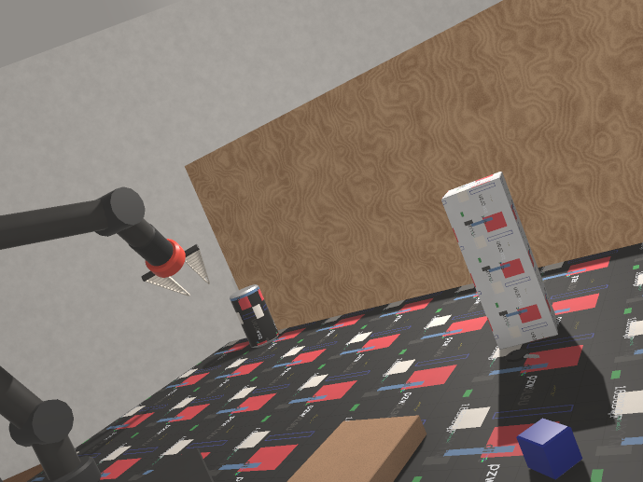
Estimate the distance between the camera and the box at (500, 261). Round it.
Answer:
27 inches.
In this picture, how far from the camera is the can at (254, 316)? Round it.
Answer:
48 inches.
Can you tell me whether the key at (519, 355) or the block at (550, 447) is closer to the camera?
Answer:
The block.
